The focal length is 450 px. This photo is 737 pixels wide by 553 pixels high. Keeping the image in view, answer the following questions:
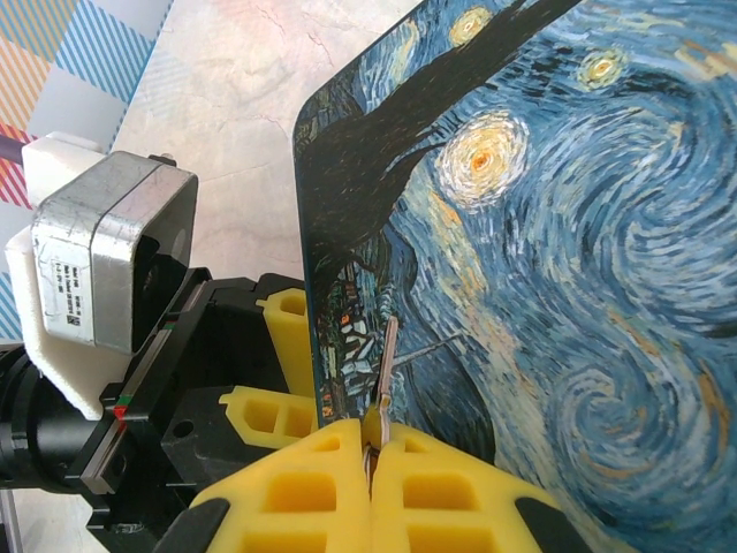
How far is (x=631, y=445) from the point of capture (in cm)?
7.2

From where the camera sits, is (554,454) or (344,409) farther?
(344,409)

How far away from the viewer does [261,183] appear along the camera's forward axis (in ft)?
0.997

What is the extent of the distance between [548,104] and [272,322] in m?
0.120

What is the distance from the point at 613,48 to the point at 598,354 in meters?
0.061

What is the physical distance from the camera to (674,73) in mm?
81

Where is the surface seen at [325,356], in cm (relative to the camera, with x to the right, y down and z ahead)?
(-1.0, 2.1, 12.4)

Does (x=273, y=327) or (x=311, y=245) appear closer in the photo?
(x=311, y=245)

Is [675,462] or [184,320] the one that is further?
[184,320]

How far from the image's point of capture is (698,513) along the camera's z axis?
65 millimetres

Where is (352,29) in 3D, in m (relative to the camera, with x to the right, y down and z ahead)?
(-0.006, -0.156, 0.281)

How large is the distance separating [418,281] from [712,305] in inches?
2.17

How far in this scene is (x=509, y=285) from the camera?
0.092 metres

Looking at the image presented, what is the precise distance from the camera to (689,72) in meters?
0.080

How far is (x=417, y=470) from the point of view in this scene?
0.235 ft

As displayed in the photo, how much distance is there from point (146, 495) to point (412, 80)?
0.146 metres

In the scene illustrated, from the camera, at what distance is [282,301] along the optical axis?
17.9 cm

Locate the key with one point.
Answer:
(387, 351)
